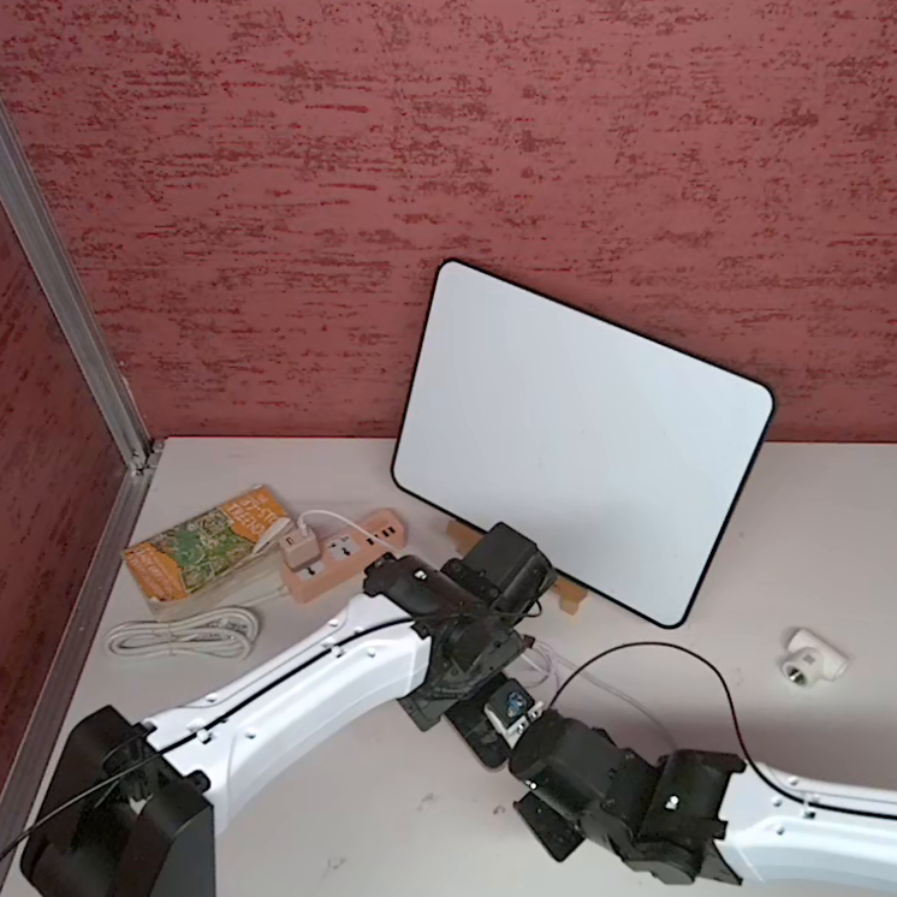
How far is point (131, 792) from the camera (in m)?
0.50
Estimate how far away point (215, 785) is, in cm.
45.4
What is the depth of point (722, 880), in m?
0.57
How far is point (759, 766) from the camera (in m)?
0.57
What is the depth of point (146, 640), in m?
1.01
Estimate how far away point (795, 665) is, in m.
0.98
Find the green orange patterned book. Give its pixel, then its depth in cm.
(231, 553), 107.6 cm
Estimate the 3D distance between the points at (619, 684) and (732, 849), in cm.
44.3
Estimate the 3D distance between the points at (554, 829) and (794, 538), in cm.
58.1
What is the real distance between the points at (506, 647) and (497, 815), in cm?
22.6
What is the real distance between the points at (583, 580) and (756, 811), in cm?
49.0
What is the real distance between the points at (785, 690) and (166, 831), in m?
0.74
